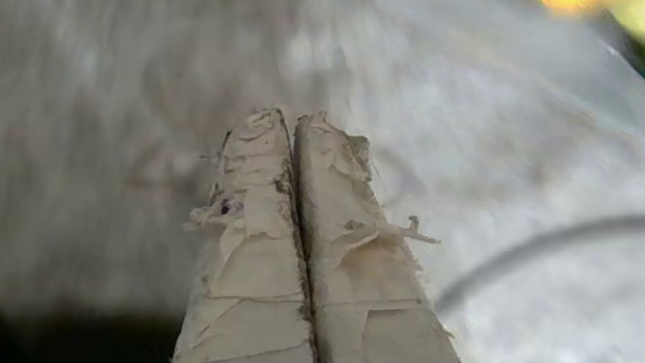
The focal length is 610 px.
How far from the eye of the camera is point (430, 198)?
1.654ft

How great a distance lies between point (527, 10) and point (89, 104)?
11.56 inches

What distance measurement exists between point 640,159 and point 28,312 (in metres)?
0.53

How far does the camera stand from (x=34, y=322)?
535 millimetres

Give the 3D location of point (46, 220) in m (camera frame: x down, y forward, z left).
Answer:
(0.031, 0.462, 0.219)

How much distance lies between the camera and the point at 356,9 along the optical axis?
1.281ft

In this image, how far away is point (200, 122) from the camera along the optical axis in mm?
426

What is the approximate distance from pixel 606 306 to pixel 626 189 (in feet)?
0.51

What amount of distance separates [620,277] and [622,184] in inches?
4.78

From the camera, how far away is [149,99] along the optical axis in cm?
40.8

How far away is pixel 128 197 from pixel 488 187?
0.925ft

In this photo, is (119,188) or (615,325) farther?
(615,325)

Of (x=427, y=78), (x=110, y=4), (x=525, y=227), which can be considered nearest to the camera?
(x=110, y=4)

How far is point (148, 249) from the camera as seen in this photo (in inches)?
19.56

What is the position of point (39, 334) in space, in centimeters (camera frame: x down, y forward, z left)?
(14.3, 54.4, 26.5)

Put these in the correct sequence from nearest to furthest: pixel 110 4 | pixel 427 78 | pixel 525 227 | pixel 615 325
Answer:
1. pixel 110 4
2. pixel 427 78
3. pixel 525 227
4. pixel 615 325

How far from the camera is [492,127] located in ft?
1.53

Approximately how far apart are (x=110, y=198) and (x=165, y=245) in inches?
2.55

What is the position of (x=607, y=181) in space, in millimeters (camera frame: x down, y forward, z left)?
(0, 519, -222)

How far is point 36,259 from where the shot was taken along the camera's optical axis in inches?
19.12

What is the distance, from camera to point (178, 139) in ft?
1.42

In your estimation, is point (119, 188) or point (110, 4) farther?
point (119, 188)

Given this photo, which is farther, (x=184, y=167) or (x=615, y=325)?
(x=615, y=325)
